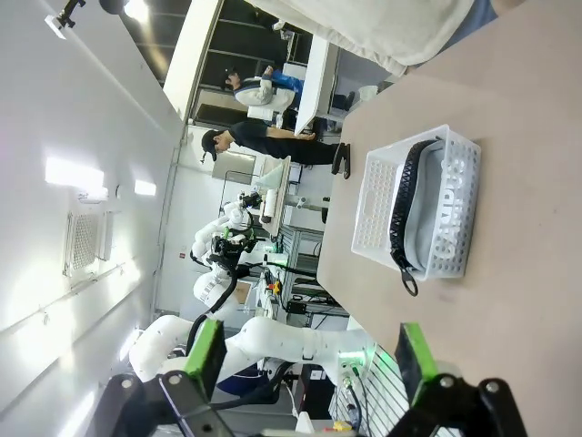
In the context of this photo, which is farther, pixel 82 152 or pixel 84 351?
pixel 84 351

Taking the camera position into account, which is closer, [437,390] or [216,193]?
[437,390]

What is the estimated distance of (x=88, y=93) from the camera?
2079 mm

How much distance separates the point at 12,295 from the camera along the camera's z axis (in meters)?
1.54

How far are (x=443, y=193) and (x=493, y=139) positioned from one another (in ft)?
0.38

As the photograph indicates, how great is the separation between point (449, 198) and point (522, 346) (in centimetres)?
21.9

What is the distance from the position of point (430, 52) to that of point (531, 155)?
0.41 meters

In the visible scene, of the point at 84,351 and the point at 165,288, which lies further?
the point at 165,288

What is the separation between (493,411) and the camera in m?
0.07

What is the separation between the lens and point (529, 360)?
0.27 m

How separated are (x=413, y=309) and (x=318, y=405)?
2068 millimetres

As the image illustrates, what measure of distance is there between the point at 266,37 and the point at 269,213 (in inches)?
178.04

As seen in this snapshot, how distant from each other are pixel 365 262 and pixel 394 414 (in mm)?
413

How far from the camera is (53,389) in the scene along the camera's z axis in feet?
6.73

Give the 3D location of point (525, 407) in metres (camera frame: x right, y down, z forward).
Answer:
(0.256, 0.199, 0.255)

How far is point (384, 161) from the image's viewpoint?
67.1 centimetres

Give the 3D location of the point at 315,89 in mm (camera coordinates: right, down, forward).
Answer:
(141, -812, 1844)

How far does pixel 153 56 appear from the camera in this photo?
493.8 cm

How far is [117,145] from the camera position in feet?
9.54

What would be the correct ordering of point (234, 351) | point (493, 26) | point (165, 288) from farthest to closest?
point (165, 288)
point (234, 351)
point (493, 26)

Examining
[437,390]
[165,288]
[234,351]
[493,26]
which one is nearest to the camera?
[437,390]

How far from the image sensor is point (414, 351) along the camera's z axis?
10.9 cm

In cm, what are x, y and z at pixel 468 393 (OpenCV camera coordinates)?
(5.8, 5.5, 8.7)
